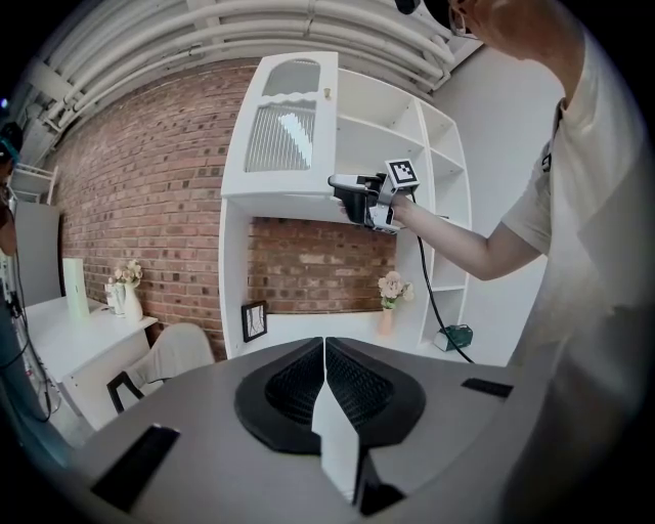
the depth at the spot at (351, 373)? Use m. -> Roughly 0.074 metres.
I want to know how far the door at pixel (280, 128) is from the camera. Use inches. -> The door at pixel (280, 128) sits about 14.2 inches away.
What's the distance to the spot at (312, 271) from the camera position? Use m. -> Approximately 0.735 metres.
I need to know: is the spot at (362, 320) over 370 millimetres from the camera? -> yes
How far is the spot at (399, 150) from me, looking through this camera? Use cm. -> Estimated at 53.5 centimetres.
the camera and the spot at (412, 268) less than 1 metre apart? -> yes
